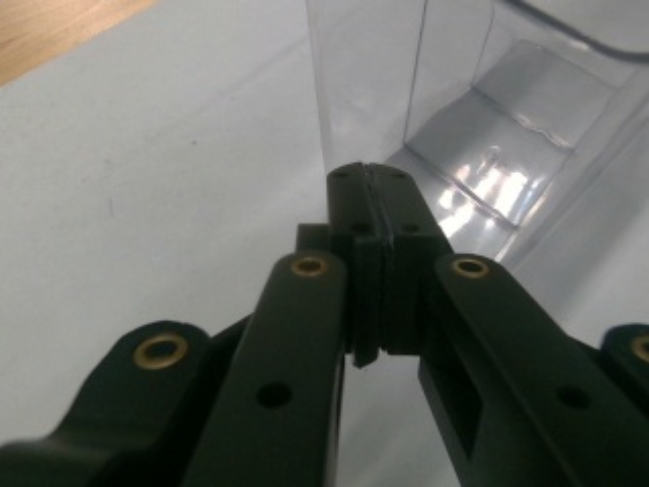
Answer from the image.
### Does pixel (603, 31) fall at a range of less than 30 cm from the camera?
Yes

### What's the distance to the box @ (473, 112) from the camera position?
Roughly 17.8 cm

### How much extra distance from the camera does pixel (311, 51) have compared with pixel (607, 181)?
Roughly 4.0 cm

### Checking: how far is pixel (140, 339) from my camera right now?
Roughly 6.9 cm

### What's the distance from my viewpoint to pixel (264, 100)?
Roughly 18.4 cm

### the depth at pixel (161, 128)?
Roughly 18.0 cm

